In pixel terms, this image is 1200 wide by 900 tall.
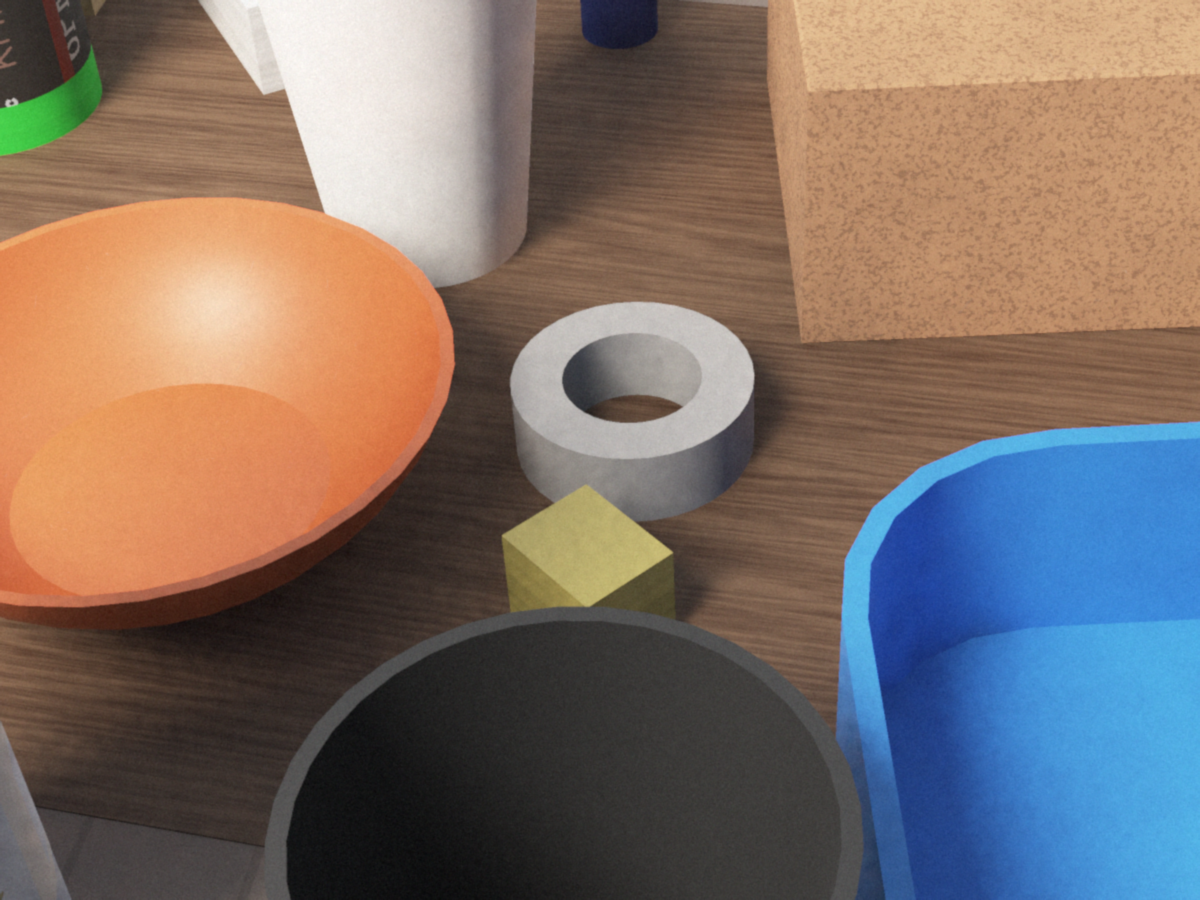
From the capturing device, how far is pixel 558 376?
1.444 ft

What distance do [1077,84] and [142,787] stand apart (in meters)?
0.249

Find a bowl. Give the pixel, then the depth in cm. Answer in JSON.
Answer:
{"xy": [201, 404], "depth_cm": 46.3}

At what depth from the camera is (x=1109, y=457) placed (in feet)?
1.201

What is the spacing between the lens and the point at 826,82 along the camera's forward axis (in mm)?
427

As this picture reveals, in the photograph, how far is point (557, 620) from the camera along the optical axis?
0.981 feet

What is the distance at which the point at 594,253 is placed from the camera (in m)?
0.507

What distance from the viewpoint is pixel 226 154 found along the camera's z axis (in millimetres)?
551

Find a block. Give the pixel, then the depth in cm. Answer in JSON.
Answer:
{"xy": [587, 560], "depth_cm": 38.8}

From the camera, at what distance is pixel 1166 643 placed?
1.288 ft

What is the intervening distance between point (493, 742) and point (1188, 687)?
0.504 ft

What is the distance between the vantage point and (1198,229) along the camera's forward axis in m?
0.451

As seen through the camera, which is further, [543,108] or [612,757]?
[543,108]

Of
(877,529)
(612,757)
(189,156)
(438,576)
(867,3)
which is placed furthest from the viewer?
(189,156)

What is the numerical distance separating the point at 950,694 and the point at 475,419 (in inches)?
5.38

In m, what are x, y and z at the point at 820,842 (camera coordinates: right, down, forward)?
(0.032, 0.057, 0.279)

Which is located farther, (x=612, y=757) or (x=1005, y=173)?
(x=1005, y=173)

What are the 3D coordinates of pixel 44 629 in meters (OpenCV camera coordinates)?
(-0.120, 0.039, 0.415)

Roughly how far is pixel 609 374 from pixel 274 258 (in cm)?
8.7
